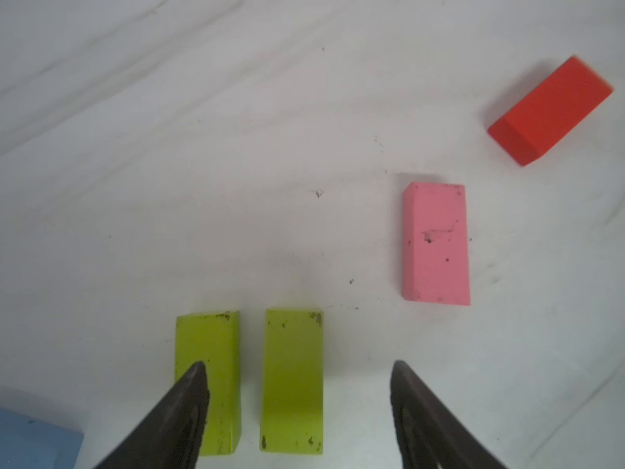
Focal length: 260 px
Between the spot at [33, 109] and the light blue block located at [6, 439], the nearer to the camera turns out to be the light blue block located at [6, 439].
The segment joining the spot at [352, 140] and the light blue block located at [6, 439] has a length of 0.235 meters.
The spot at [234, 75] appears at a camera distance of 0.176 meters.
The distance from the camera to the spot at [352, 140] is 0.167 meters.
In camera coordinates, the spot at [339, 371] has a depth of 0.145 meters.
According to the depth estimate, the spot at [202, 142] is 0.167 meters from the camera.
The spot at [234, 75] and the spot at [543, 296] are 0.226 meters apart.
